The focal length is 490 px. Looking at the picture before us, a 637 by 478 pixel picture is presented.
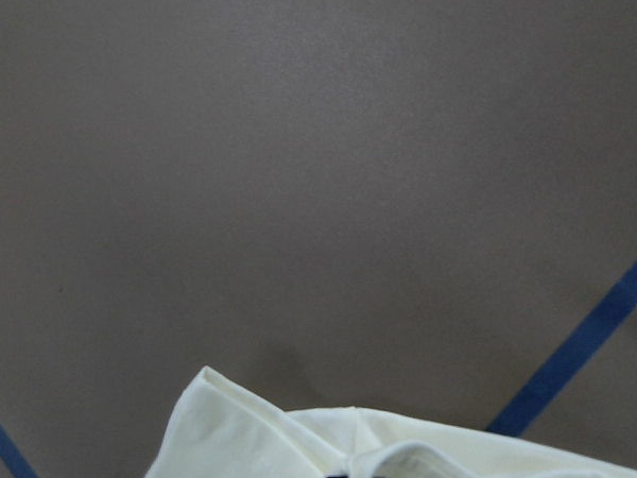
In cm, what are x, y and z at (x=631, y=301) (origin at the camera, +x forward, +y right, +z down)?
(17.4, 11.1, 2.2)

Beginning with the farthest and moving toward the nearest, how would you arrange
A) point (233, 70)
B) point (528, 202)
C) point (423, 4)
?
point (233, 70), point (423, 4), point (528, 202)

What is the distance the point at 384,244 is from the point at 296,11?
4.66 inches

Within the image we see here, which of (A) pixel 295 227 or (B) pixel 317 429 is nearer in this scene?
(B) pixel 317 429

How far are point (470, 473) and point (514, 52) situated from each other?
161mm

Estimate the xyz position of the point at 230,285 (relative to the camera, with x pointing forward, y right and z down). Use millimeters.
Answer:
(217, -39, 20)

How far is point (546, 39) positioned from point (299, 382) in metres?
0.170

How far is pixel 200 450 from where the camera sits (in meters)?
0.203

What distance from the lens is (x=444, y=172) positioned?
0.199m

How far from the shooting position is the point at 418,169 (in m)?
0.202

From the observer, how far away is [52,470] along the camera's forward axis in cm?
22.8

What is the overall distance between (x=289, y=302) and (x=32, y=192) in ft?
0.507

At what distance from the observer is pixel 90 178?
0.812 feet

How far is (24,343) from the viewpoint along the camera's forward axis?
0.798 ft

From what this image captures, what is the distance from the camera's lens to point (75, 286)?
0.788ft

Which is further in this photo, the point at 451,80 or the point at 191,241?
the point at 191,241

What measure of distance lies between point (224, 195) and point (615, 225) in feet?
0.520

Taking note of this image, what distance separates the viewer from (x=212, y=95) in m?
0.235

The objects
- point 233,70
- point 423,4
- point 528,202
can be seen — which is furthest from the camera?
point 233,70

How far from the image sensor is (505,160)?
7.61 inches

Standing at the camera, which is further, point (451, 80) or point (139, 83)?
point (139, 83)

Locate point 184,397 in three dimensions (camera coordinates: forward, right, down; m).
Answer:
(0.205, -0.056, 0.066)

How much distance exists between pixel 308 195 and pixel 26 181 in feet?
0.516
